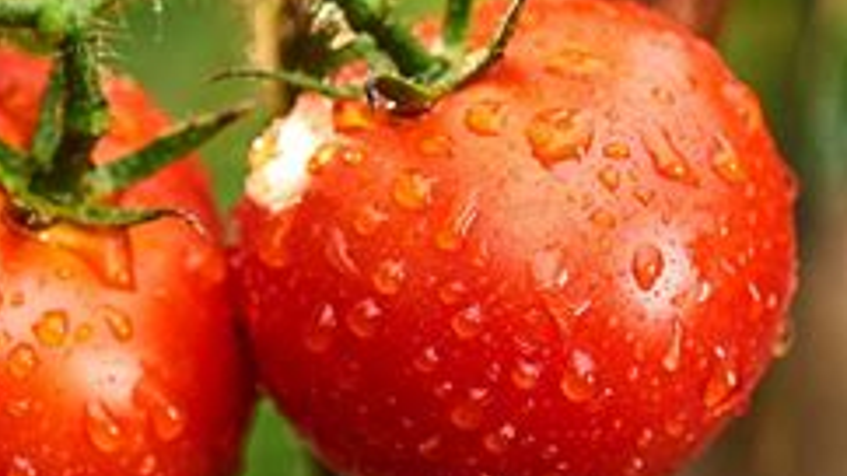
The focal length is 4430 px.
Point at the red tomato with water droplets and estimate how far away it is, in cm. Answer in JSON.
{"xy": [523, 271], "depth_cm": 52.8}
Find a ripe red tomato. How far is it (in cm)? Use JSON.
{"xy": [1, 369], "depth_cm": 54.0}
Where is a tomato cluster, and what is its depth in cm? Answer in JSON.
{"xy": [148, 327], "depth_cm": 54.9}
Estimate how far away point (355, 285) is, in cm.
53.1
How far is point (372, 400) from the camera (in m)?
0.536
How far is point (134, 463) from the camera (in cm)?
54.7
